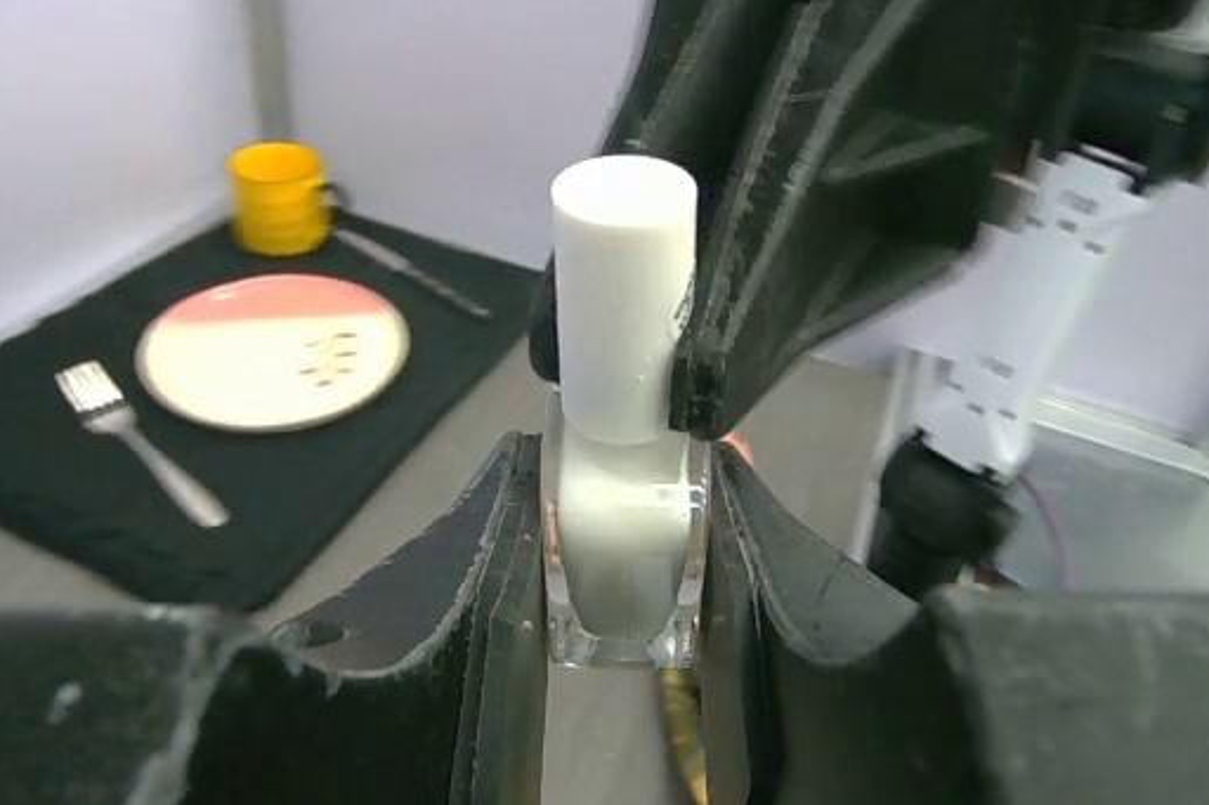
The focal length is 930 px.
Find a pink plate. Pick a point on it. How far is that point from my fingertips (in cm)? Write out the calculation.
Where the fingertips would meet: pixel (621, 456), depth ≈ 14.9 cm
Pink plate: pixel (275, 350), depth ≈ 77.9 cm
Ahead = object depth − fingertip depth = 77.9 − 14.9 = 63.0 cm
Right of the fingertips ≈ -30.6 cm
Down from the fingertips ≈ -1.1 cm
Total distance = √(ahead² + right² + down²) = √(63.0² + (-30.6)² + (-1.1)²) = 70.0 cm
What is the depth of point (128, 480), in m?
0.650
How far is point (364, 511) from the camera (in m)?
0.669
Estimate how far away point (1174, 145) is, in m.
0.462
